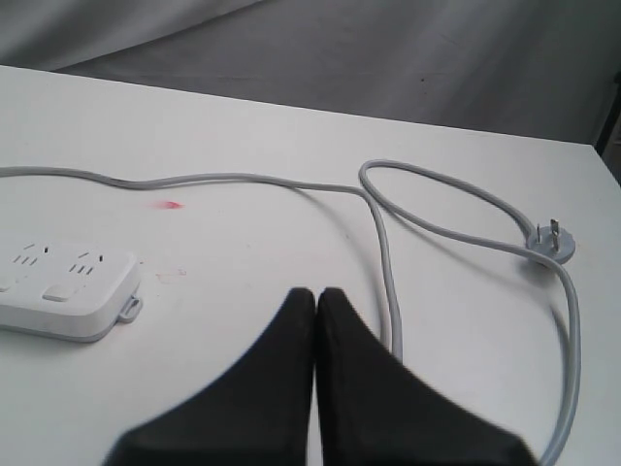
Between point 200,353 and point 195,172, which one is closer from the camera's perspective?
point 200,353

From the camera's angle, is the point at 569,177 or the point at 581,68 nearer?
the point at 569,177

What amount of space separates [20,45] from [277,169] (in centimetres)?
102.9

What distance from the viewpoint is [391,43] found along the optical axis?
1.159 meters

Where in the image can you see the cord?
(388,272)

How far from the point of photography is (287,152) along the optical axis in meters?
0.576

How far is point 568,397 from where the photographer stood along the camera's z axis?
1.061 feet

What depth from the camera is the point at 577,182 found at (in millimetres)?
572

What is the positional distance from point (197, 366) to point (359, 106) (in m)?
1.029

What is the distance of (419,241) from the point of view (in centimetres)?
45.1

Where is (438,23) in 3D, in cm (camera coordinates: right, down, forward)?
(30.4, -44.1, 112.8)

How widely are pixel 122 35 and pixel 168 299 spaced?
101.8 centimetres

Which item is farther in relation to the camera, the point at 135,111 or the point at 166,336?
the point at 135,111

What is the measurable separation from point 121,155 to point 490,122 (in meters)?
1.010

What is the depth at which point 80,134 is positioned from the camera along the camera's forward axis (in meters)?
0.572

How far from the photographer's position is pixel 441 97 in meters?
1.229

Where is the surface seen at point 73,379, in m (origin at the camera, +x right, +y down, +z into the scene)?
(-0.148, 0.105, 0.304)

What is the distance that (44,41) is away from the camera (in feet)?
3.946
